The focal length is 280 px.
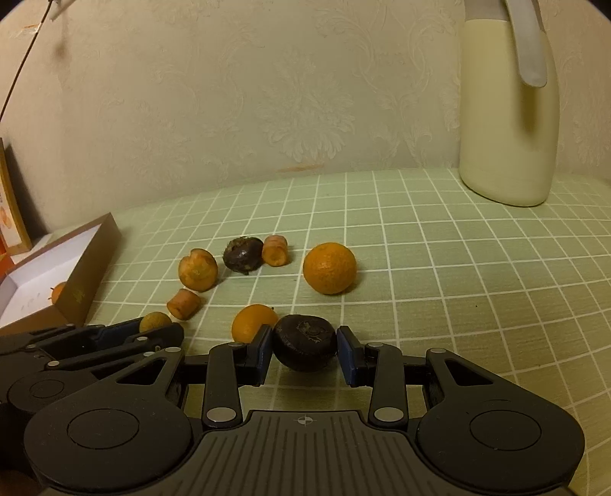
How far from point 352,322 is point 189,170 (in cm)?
39.0

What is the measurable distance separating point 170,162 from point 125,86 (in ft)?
0.554

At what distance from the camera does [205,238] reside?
31.9cm

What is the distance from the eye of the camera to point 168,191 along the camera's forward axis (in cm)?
46.5

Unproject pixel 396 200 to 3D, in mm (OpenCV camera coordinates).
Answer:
(101, -70, 309)

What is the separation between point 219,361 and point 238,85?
392 mm

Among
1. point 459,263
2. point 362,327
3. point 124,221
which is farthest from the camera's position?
point 124,221

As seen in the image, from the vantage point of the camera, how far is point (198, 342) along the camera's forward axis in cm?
20.0

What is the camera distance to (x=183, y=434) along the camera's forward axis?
0.047 m

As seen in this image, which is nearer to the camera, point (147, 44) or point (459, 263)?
point (459, 263)

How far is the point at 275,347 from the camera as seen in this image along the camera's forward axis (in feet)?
0.423

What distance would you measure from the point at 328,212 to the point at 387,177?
109 mm

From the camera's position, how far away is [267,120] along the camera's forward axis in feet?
1.234

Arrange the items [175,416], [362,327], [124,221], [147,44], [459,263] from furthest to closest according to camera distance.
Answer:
1. [124,221]
2. [147,44]
3. [459,263]
4. [362,327]
5. [175,416]

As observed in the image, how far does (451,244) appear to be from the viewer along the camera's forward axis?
0.775ft

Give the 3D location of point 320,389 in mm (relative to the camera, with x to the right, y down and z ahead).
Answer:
(7, 76, 158)

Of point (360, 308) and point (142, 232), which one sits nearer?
point (360, 308)

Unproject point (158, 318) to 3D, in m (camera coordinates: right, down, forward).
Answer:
(-0.112, 0.042, 0.190)

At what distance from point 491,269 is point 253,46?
0.391 meters

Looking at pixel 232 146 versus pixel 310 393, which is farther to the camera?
pixel 232 146

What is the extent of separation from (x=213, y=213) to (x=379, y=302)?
0.260 m

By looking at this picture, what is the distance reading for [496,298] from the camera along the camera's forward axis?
0.180 m

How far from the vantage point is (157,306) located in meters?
0.240
